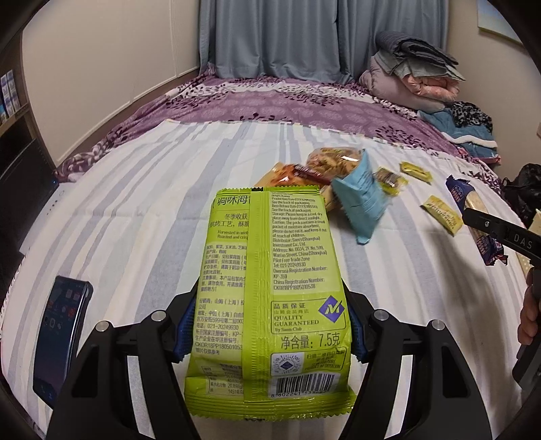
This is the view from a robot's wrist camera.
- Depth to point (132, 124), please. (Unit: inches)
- ~24.5 inches
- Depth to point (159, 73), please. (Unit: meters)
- ~0.735 meters
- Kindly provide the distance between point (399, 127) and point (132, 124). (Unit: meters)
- ~1.137 meters
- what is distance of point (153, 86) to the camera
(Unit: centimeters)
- ~72.2 centimeters
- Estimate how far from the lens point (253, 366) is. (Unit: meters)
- ~0.067 meters
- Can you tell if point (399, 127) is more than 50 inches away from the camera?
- no
